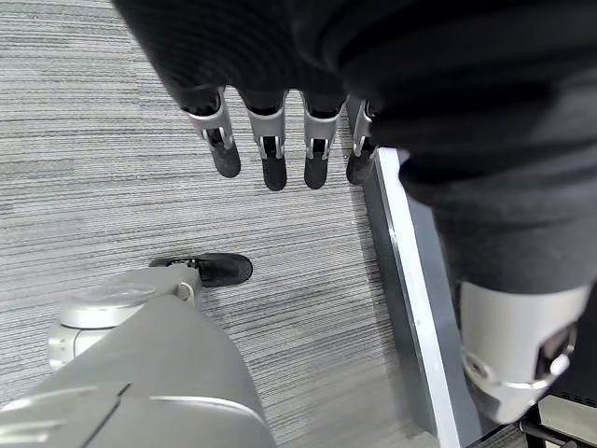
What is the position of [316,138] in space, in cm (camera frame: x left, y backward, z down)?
(-0.6, -15.6, -5.5)

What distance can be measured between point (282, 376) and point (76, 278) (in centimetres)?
39.7

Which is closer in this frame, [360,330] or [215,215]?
[215,215]

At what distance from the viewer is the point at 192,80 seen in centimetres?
7.8

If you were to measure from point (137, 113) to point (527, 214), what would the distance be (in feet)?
2.102

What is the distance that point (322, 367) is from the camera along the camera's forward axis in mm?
597

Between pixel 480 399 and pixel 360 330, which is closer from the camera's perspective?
pixel 480 399

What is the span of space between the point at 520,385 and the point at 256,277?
52.2 cm

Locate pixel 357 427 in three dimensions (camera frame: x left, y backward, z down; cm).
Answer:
(-10.7, -60.2, 38.3)

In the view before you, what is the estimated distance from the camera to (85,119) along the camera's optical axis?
0.510 m

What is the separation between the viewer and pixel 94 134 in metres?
0.512

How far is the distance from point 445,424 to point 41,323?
2.244ft

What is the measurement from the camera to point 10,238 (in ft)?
1.508

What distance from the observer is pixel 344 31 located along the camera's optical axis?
0.051 meters

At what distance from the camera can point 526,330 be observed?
6.7 cm

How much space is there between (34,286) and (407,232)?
627 millimetres

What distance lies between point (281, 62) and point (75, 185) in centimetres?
57.4

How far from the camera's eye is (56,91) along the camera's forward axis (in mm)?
501

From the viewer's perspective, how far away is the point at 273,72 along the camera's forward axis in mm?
73

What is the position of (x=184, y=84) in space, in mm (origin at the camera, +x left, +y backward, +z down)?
(33, -81, -43)

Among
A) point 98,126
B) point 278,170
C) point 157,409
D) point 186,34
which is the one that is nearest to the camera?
point 186,34

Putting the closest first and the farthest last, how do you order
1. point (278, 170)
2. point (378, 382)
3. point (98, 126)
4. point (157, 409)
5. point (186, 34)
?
1. point (186, 34)
2. point (157, 409)
3. point (278, 170)
4. point (98, 126)
5. point (378, 382)

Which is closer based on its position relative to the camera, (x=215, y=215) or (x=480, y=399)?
(x=480, y=399)
